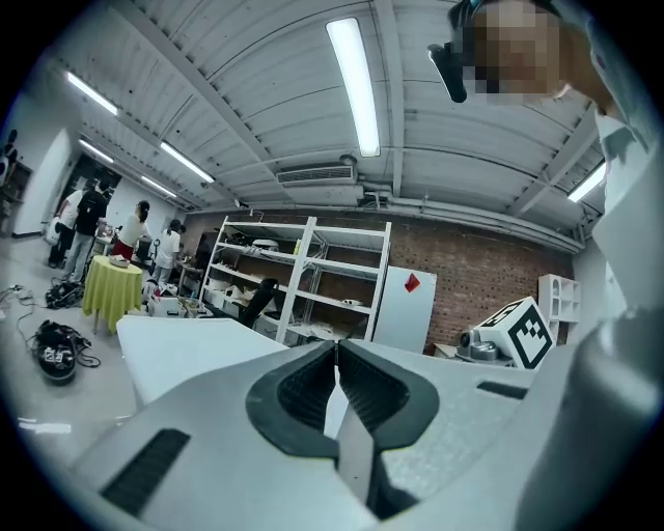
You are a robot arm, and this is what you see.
Q: Looking at this photo, is the surface at (209, 289) farther from the camera than the surface at (421, 306)?
A: Yes.
Q: How far are the surface at (421, 306) and the surface at (209, 289) from each other? (Unit: metres) No need to be exact. Tell me briefly.
A: 3.3 meters or so.
Q: camera to the surface at (377, 264) distance pls
(Unit: metres) No need to be exact. Tell me briefly.
A: Around 2.3 meters.
Q: Give an estimate of the distance between the surface at (429, 274) and the surface at (335, 252). (Unit: metres) No need to be exact. Tell me briefly.
A: 1.5 meters or so.
Q: between the surface at (216, 145) and the surface at (429, 274) which is further from camera
Tell me briefly.
A: My answer is the surface at (216, 145).
